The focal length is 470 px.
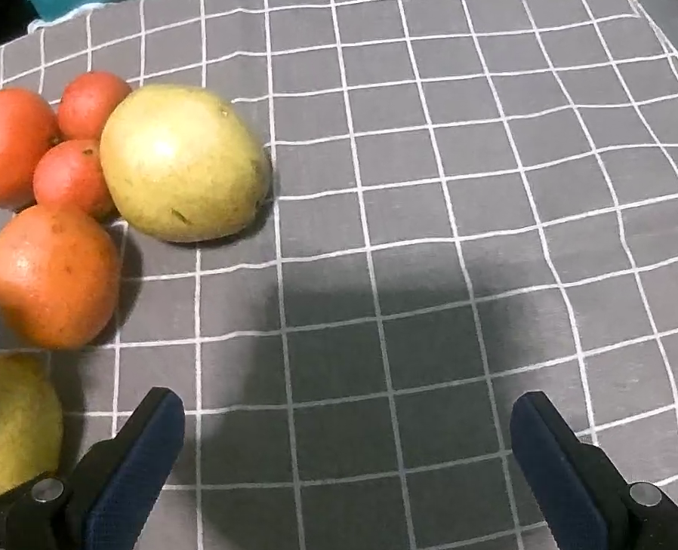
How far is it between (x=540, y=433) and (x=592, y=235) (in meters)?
0.14

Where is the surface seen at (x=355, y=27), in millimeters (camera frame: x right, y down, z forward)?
(9, -147, 249)

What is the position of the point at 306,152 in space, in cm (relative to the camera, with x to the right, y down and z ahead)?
(-1.6, -6.2, 22.9)

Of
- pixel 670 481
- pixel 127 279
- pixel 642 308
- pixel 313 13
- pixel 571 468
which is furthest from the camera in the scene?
pixel 313 13

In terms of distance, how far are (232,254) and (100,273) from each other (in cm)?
6.2

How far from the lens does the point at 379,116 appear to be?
0.766ft

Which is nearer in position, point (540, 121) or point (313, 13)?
point (540, 121)

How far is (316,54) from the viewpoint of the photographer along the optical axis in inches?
9.73

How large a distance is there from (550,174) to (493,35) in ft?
0.33

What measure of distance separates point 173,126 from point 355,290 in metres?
0.10

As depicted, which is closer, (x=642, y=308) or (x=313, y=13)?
(x=642, y=308)

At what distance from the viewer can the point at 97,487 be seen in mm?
70

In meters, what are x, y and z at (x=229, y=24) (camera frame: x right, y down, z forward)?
(-0.067, -0.151, 0.247)

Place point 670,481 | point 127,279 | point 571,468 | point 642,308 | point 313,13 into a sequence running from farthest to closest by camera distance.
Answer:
point 313,13 > point 127,279 > point 642,308 > point 670,481 > point 571,468

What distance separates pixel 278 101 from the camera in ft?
0.79

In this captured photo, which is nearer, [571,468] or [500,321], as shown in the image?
[571,468]

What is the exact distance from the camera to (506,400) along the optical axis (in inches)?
6.90

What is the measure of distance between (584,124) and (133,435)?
242mm

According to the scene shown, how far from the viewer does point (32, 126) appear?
0.632ft

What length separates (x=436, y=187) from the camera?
0.711ft

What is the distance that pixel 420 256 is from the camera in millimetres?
204

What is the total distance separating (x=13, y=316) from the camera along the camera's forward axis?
0.515ft

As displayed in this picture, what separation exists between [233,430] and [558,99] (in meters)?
0.23
